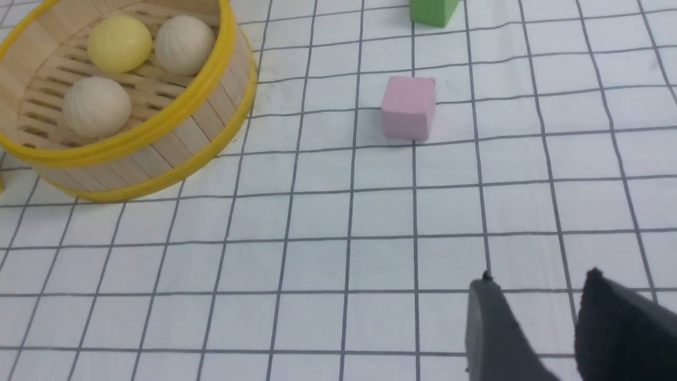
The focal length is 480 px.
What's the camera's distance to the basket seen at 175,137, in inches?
approximately 14.7 in

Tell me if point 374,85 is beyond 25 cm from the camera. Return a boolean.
true

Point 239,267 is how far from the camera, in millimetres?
approximately 355 mm

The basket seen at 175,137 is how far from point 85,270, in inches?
approximately 5.1 in

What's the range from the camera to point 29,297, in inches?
approximately 15.1 in

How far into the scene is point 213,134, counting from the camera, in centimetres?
approximately 40.0 cm

